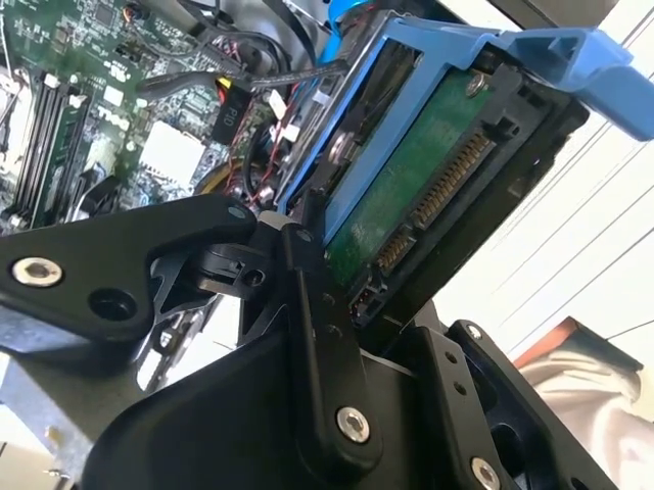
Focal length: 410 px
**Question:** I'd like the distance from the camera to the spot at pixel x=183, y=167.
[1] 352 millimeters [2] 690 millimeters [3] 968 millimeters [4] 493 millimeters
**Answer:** 1

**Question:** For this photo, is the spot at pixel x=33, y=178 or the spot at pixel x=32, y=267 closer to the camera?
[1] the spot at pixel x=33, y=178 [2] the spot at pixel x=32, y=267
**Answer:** 2

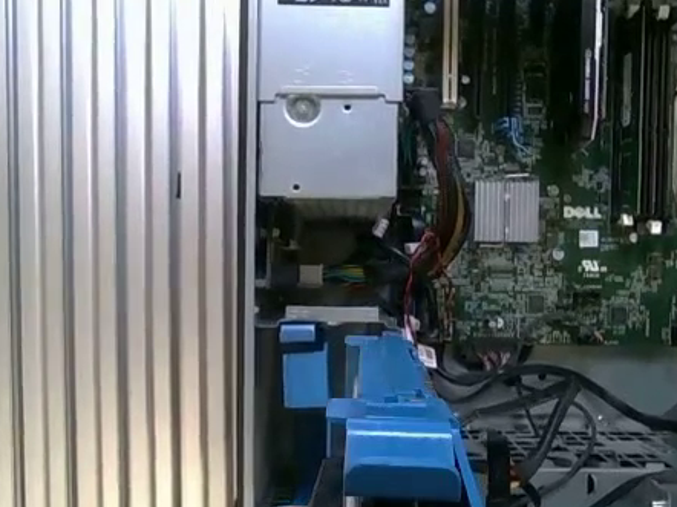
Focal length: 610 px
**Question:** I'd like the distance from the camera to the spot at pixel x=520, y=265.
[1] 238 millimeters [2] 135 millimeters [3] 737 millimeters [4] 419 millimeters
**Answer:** 4

